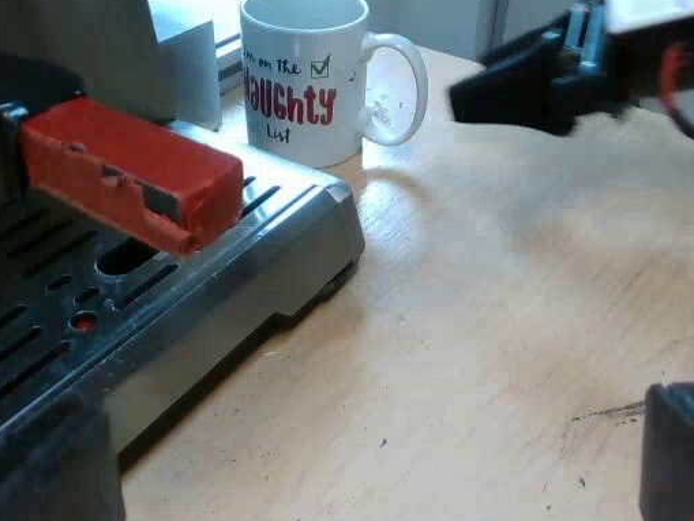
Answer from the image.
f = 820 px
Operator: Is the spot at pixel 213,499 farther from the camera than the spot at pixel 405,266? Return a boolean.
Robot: false
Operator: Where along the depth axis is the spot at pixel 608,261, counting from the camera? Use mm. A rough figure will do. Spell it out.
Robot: four hundred seventy-three millimetres
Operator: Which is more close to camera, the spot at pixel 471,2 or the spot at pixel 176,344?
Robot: the spot at pixel 176,344
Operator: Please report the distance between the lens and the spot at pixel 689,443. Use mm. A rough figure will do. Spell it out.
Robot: one hundred three millimetres
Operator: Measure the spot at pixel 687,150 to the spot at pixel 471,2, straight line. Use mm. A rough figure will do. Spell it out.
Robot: eight hundred ninety-six millimetres
